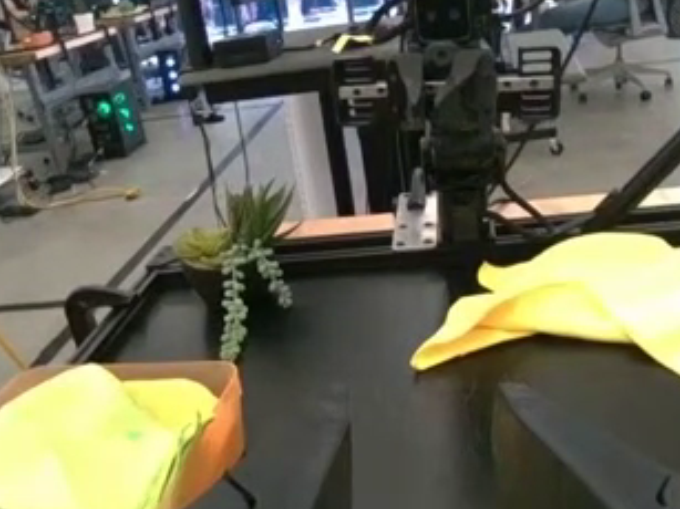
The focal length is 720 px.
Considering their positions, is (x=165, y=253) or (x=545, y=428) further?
(x=165, y=253)

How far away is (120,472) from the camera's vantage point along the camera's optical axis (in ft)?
1.424

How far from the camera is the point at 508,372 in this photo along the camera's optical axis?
22.74 inches

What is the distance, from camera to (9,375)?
2.466 meters

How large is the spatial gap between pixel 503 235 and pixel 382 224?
0.537 feet

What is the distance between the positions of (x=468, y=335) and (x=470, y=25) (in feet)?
0.833

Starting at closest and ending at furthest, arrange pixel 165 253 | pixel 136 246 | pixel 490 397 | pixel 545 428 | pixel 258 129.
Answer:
1. pixel 545 428
2. pixel 490 397
3. pixel 165 253
4. pixel 136 246
5. pixel 258 129

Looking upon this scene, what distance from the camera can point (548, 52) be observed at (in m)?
0.571

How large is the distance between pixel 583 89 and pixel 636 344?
4263 mm

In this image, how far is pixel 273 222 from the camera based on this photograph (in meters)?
0.759

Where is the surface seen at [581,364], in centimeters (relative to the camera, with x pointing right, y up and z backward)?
(19.6, -8.9, -57.1)

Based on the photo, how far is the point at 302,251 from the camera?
2.771ft

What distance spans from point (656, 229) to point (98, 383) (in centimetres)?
58.4

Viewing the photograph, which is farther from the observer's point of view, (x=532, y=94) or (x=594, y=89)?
(x=594, y=89)

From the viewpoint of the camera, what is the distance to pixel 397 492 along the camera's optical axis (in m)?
0.470

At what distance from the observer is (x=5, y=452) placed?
0.439 meters

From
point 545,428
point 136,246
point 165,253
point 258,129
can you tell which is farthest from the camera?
point 258,129

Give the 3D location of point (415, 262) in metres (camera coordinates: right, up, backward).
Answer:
(0.083, -0.010, -0.791)

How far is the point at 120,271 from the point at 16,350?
0.648 metres

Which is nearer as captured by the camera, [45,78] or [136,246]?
[136,246]

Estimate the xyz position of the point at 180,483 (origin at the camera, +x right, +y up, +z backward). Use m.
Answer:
(-0.098, -0.141, -0.436)

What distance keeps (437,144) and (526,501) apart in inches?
26.51

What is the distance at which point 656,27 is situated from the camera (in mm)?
3729
